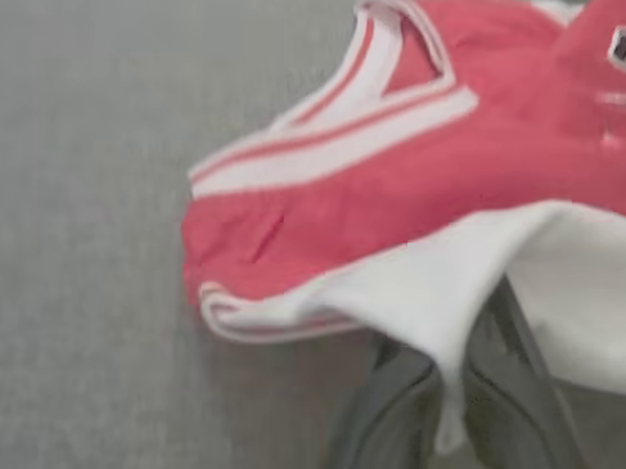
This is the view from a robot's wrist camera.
[request] What distance separates pixel column 261, row 73 from the camera? No need to be exact. Write numbers in words.
[reply] two hundred fifty-three millimetres
[request] I want the depth gap: how far behind pixel column 436, row 278 is pixel column 210, row 243? No need to be exact. Write numbers in words.
[reply] eighty millimetres
[request] In terms of depth, which comes first from the camera: pixel column 243, row 213 or pixel column 463, row 300?
[reply] pixel column 463, row 300
[request] What is the distance between the camera and pixel column 158, row 148? No need to be exact. Write numbers in words.
[reply] two hundred sixteen millimetres
[request] What is the depth value of pixel column 437, row 311? No need to be exact. Write numbers in words.
[reply] eighty-seven millimetres
[request] In three-dimensional space, how far apart are pixel column 261, row 73 and pixel column 437, row 311? No need to be exact. Write numbers in words.
[reply] one hundred eighty-five millimetres
[request] Please estimate how far pixel column 210, row 243 lies from pixel column 436, row 278. No need to be exact. Write numbers in words.
[reply] ninety-one millimetres
